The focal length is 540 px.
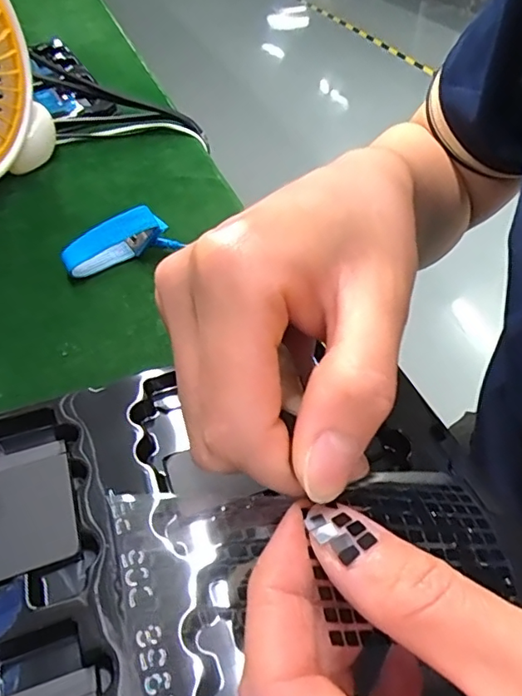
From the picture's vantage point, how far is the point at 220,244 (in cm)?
13.2

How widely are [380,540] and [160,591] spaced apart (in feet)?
0.35

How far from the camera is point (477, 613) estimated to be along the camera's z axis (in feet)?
0.36

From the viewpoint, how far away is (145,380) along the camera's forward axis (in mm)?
270

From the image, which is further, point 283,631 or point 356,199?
point 356,199

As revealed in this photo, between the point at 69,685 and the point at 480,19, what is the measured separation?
0.36 m

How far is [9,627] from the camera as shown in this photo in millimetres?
189

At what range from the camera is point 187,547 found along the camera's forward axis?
22.0cm

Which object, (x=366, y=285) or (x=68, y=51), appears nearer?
(x=366, y=285)

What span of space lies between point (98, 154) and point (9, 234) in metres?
0.15

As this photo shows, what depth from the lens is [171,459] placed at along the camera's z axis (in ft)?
0.81

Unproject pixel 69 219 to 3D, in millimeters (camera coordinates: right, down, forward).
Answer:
(-163, -109, 451)

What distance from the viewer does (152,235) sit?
0.40 meters

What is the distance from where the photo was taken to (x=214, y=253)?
0.429 feet

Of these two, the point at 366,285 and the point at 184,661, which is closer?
the point at 366,285

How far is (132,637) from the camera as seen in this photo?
0.617ft

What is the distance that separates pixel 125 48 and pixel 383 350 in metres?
0.82

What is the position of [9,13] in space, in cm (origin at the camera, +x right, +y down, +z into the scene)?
(-21.4, -28.4, 44.4)

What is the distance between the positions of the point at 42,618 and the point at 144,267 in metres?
0.27

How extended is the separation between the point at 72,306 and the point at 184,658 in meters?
0.26

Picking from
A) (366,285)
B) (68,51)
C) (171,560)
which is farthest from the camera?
(68,51)

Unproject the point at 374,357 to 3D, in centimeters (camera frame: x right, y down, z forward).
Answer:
(2.8, 0.2, 13.2)

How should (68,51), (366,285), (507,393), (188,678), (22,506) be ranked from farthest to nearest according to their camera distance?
(68,51) → (507,393) → (22,506) → (188,678) → (366,285)
